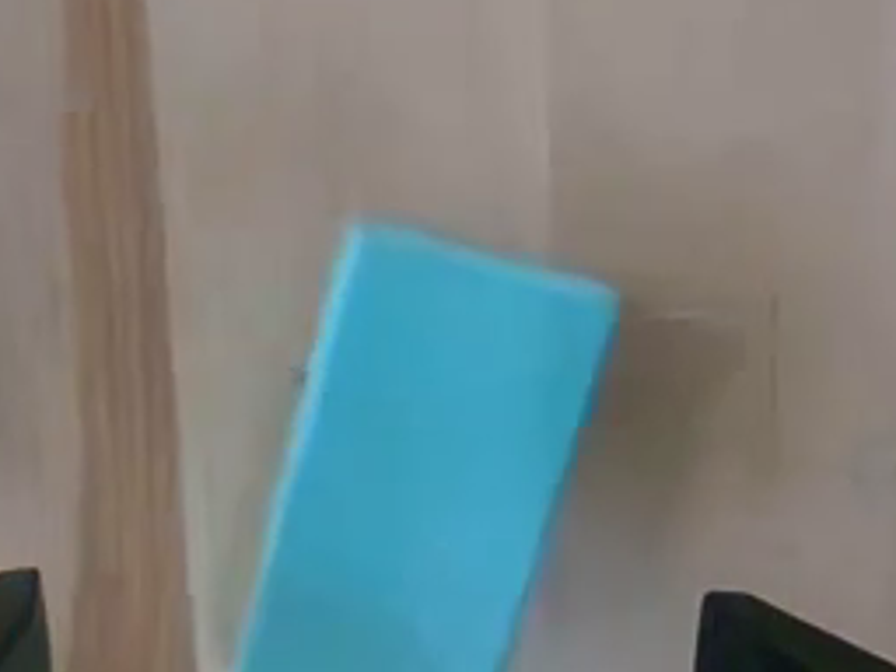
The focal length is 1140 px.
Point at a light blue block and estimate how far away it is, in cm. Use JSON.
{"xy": [418, 498], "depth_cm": 12.1}
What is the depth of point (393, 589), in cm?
12.4
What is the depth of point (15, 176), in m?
0.125
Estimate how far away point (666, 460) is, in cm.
13.6
